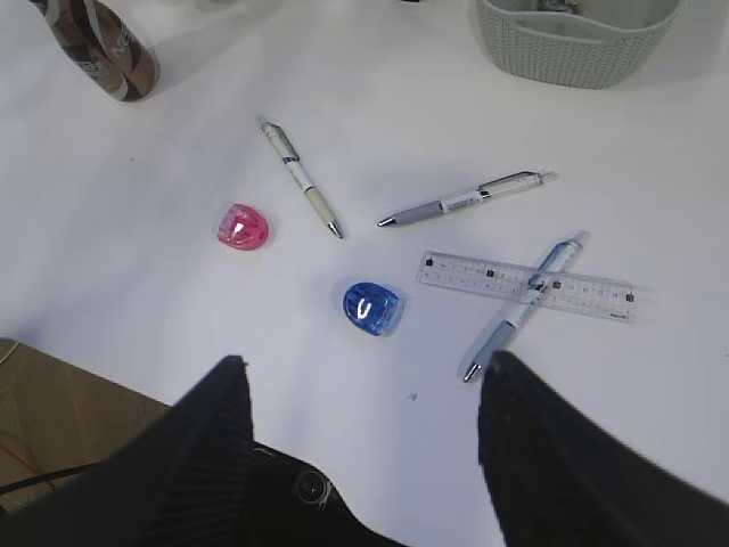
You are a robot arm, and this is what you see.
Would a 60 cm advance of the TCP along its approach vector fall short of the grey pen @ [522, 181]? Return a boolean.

False

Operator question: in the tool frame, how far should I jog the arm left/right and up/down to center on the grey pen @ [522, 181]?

Right by 13.8 cm, down by 6.3 cm

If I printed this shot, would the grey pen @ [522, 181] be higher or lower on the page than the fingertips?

Higher

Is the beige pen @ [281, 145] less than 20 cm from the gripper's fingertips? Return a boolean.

False

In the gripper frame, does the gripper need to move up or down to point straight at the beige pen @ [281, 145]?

Down

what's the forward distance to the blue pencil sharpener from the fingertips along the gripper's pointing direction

~27.9 cm

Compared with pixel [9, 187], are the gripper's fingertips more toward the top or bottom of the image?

Bottom

